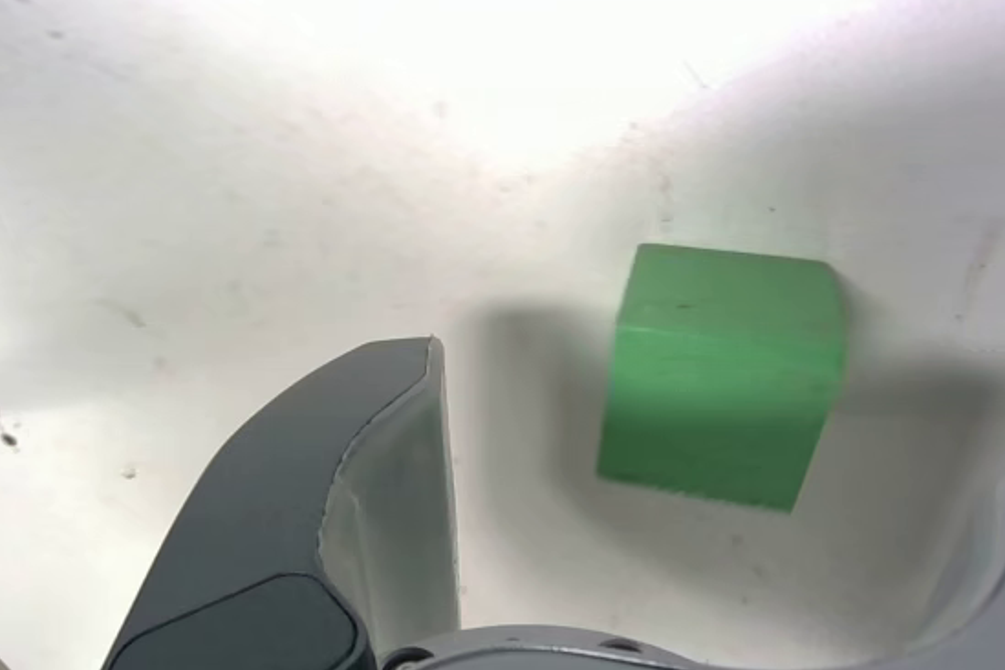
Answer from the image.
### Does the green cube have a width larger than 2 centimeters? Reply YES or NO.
YES

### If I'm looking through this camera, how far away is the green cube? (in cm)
13.6 centimeters.

